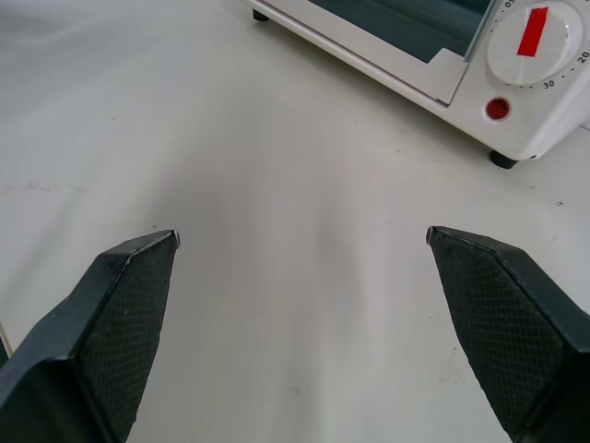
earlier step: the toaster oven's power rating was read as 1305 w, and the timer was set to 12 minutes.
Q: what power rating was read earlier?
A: 1305 w
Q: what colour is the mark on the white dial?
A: the mark on the dial is red.
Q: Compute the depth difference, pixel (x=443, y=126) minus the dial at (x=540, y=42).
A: ~83 millimetres.
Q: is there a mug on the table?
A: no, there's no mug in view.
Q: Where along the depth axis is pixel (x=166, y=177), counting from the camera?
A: ~215 millimetres.
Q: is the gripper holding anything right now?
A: no, the gripper is open with nothing between its fingers.
